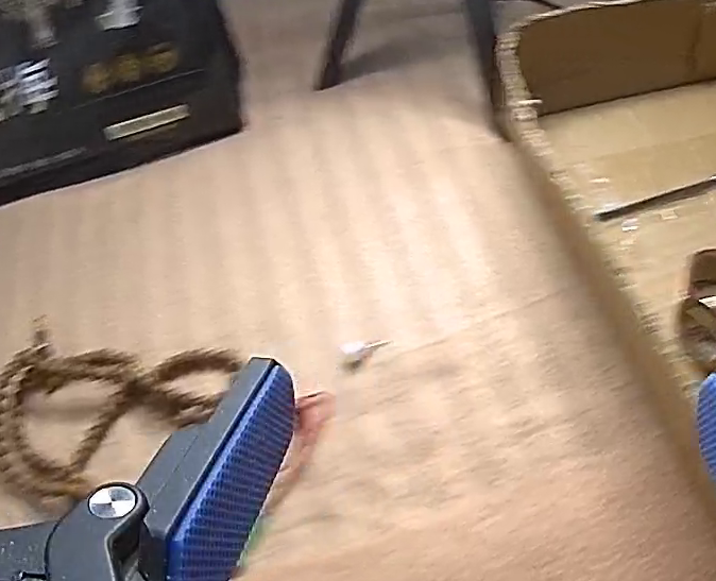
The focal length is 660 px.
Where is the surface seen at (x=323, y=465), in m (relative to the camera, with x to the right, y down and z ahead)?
(-0.015, 0.070, 0.255)

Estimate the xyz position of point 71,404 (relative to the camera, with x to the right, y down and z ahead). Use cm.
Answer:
(-13.7, 5.6, 28.8)

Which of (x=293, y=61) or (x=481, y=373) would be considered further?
(x=293, y=61)

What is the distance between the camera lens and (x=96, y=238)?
1.131 ft

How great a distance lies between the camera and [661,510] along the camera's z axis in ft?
0.72

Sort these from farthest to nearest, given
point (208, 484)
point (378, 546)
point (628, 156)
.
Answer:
point (628, 156), point (378, 546), point (208, 484)

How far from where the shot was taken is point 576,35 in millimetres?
308

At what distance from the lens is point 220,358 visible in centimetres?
28.6

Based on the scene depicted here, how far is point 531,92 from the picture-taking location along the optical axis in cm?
32.9

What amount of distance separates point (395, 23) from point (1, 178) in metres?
0.28

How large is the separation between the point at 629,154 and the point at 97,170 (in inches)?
12.04

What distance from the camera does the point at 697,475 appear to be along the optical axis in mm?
217

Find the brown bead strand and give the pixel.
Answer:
(82, 413)

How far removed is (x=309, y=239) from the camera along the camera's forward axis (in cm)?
32.2

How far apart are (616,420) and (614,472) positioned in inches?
0.89

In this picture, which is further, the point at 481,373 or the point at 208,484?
the point at 481,373

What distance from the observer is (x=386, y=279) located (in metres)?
0.30

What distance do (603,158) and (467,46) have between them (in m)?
0.14
